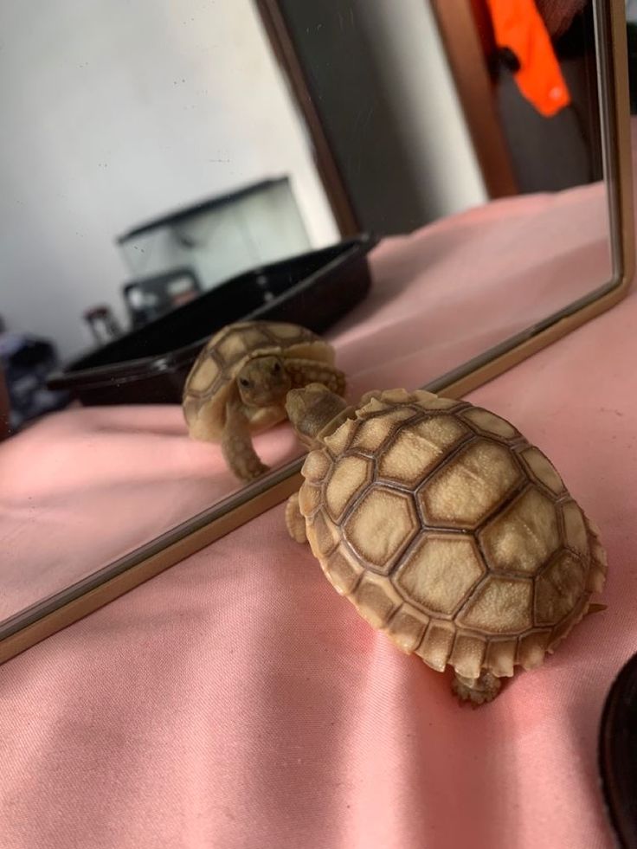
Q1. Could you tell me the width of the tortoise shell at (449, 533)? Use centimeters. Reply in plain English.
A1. The physical width of the tortoise shell at (449, 533) comes out to 6.8cm.

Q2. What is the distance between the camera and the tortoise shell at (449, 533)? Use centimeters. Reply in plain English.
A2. From the lens, the tortoise shell at (449, 533) is about 21.5cm away.

